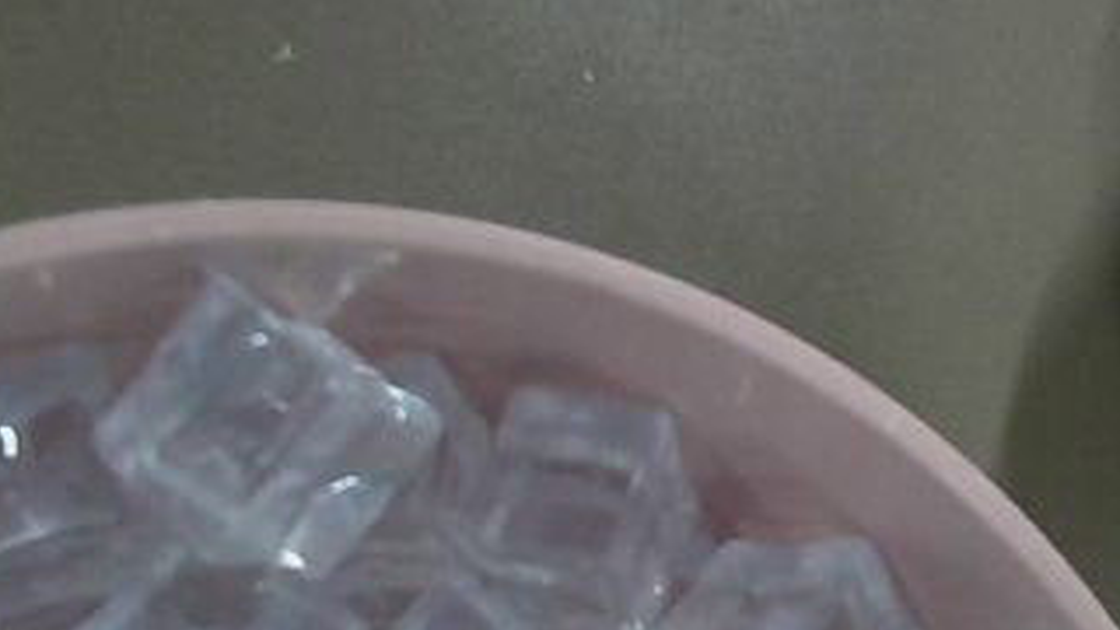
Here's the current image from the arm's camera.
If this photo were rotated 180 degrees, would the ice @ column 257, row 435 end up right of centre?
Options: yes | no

yes

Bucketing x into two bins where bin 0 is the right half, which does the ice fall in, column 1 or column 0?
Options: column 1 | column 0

column 1

